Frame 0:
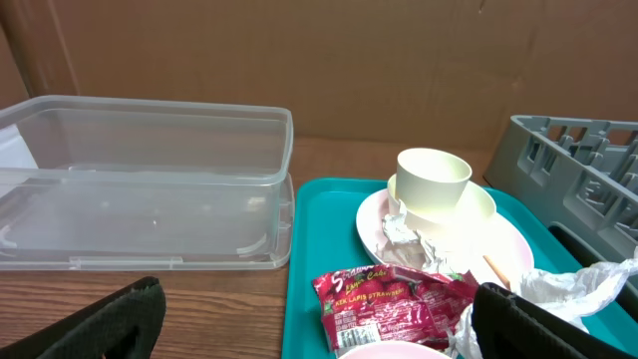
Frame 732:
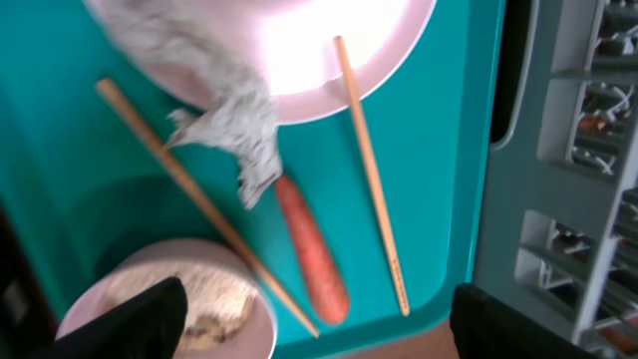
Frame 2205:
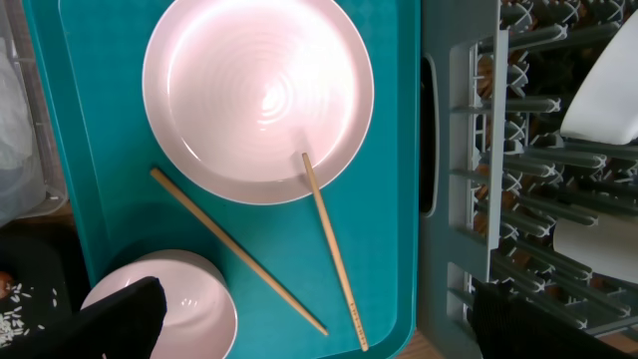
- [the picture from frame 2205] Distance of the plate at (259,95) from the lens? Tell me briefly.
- Maybe 27.9 cm.
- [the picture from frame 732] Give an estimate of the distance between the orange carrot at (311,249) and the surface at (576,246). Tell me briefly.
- 16.8 cm
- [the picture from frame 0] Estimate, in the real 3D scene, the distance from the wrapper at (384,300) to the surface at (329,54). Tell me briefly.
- Looks like 41.4 cm.
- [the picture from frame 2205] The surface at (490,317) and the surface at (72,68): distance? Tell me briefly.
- Straight line: 31.3 cm.
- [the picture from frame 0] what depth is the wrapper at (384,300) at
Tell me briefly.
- Its depth is about 26.4 cm.
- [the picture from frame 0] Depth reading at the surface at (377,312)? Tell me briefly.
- It's about 26.1 cm away.
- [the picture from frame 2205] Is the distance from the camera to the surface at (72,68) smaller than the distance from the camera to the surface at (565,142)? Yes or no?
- Yes
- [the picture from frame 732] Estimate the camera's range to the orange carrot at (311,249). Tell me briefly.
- 22.2 cm, roughly.
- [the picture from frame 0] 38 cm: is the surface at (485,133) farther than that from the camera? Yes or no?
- Yes
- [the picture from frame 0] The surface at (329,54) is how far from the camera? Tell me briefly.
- The camera is 53.8 cm from the surface at (329,54).
